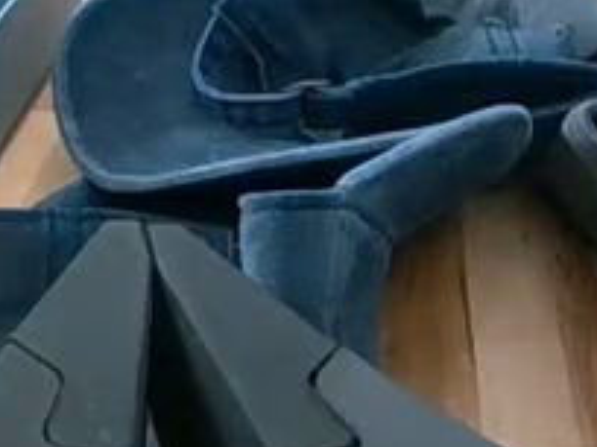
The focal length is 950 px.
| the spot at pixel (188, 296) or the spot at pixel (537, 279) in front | The spot at pixel (188, 296) |
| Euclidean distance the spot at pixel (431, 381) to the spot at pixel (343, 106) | 119 mm |
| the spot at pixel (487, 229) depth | 398 mm |
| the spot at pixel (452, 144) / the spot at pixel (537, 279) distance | 95 mm |
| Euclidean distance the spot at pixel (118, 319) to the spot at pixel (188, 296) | 9 mm |
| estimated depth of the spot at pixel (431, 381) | 332 mm |
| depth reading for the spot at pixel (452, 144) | 302 mm |
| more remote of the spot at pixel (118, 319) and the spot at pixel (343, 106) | The spot at pixel (343, 106) |
